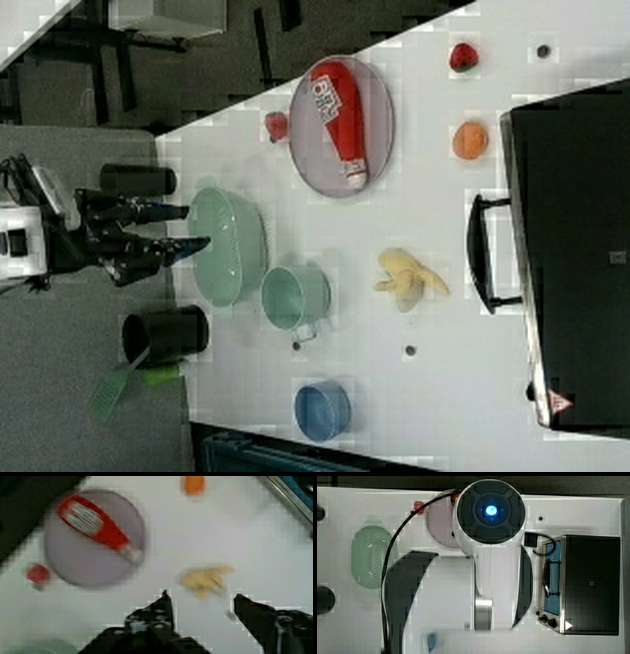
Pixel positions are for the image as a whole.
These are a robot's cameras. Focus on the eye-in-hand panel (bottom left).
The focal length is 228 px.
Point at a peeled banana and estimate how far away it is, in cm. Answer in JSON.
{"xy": [206, 580], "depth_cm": 59.5}
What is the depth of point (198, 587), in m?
0.594
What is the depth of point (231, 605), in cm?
59.3
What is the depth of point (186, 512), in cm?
59.8
